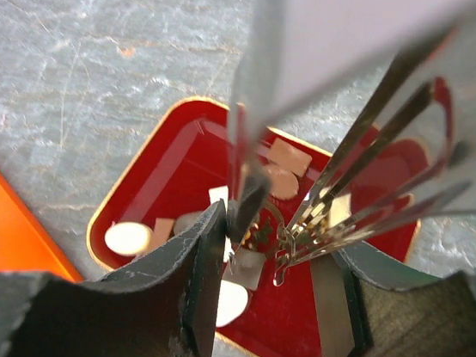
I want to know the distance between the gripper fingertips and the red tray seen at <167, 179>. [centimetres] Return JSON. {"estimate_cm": 18.0}
